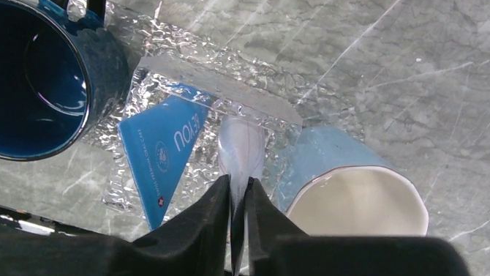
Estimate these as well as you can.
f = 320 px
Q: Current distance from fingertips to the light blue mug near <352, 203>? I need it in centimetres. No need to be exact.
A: 12
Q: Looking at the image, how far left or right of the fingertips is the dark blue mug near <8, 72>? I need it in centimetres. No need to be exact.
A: 16 to the left
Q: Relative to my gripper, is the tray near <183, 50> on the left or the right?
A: left
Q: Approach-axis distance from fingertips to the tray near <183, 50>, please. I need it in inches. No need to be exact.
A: 5
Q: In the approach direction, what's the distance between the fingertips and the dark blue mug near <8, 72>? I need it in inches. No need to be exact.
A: 4
